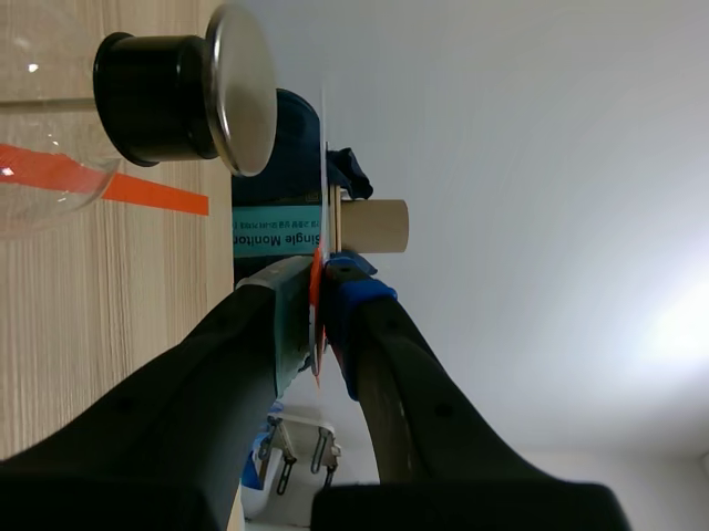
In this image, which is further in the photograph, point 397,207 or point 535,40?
point 535,40

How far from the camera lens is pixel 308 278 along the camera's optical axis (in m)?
0.12

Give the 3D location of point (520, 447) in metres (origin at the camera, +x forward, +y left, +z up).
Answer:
(2.201, -0.813, -0.945)

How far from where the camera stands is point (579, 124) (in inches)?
36.85

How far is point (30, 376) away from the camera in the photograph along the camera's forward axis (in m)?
0.23

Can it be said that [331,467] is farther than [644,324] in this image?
Yes

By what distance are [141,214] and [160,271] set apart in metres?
0.05

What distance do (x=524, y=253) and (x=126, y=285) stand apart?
3.579ft

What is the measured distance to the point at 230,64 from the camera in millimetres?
119

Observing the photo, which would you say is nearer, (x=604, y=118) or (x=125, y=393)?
(x=125, y=393)

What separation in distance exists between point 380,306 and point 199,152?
7.7cm

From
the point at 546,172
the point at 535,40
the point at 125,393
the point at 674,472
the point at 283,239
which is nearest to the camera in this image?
the point at 125,393

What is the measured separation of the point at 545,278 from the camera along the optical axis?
1.27 meters

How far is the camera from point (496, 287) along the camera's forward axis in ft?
4.32

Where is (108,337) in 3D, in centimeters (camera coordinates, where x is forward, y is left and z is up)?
(29.0, 17.1, -5.0)

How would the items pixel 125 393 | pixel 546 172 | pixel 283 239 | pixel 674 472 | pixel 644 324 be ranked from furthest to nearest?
pixel 674 472 > pixel 644 324 > pixel 546 172 > pixel 283 239 > pixel 125 393

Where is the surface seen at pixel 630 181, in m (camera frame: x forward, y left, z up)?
(1.019, -0.641, 0.194)

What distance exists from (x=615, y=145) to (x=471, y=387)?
1149 mm

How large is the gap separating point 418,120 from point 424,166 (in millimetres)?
117

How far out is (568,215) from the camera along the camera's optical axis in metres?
1.10

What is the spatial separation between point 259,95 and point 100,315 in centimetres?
21.9

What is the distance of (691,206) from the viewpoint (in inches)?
41.52

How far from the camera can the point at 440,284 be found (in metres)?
1.33
